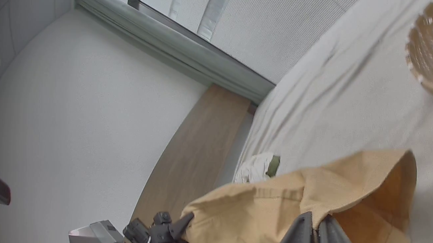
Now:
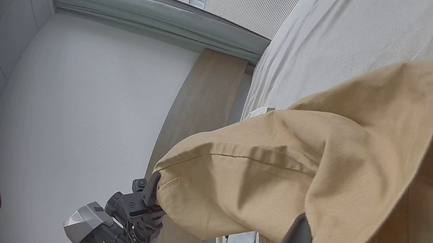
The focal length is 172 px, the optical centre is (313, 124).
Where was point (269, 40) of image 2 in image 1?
[273, 84]
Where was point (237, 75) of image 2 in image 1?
[240, 113]
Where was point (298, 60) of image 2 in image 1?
[305, 118]
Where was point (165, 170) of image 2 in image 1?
[199, 211]
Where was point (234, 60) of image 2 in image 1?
[238, 98]
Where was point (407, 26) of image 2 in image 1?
[395, 120]
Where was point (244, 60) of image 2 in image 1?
[247, 99]
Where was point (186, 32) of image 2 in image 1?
[197, 64]
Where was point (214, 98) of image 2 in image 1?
[216, 133]
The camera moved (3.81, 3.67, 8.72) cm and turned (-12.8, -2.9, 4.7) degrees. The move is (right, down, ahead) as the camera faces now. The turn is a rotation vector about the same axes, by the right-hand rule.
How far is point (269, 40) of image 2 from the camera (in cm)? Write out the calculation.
In image 1: (273, 84)
Lens distortion: too large to triangulate
Depth by eye ≈ 127.2 cm
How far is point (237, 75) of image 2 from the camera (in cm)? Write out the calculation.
In image 1: (240, 113)
Lens distortion: too large to triangulate
Depth by eye ≈ 126.9 cm
